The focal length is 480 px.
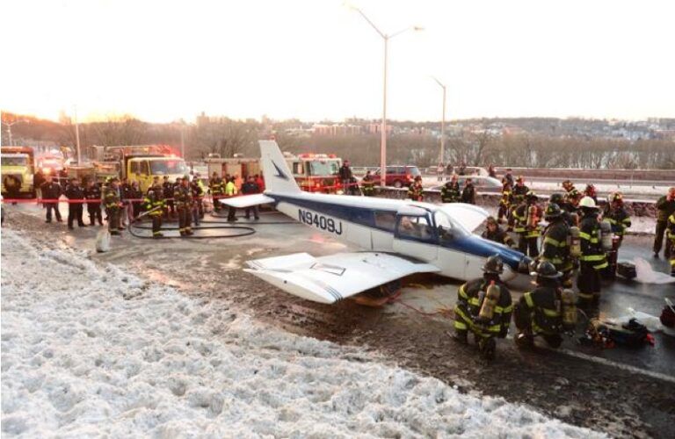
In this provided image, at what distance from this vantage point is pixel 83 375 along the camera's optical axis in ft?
20.4

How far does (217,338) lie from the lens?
781 cm

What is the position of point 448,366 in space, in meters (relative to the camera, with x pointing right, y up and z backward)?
(1.58, -2.09, -6.86)

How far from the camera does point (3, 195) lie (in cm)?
2711

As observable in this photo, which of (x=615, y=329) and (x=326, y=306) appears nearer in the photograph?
(x=615, y=329)

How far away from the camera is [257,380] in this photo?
621 cm

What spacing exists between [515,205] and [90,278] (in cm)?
1225

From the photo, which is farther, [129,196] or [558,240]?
[129,196]

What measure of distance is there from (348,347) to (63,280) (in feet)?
23.8

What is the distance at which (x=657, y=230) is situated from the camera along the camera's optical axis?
13.7 metres

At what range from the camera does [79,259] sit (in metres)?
13.0

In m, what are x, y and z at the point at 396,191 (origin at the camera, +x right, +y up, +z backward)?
(3.18, 1.48, -25.89)

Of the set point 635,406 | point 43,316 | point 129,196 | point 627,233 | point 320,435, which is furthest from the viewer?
point 129,196

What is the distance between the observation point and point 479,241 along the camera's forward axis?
979cm

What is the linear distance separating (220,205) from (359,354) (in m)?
17.7

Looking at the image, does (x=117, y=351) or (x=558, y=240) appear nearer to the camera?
(x=117, y=351)

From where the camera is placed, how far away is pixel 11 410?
17.0 ft

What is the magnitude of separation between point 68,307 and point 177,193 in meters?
8.15

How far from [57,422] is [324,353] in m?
3.50

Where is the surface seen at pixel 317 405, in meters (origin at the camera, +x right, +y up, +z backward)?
(-0.23, -2.19, -5.69)

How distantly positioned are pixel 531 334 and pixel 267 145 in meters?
10.0

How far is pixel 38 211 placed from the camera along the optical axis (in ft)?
78.8

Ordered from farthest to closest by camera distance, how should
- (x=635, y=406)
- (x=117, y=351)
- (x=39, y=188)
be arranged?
(x=39, y=188), (x=117, y=351), (x=635, y=406)
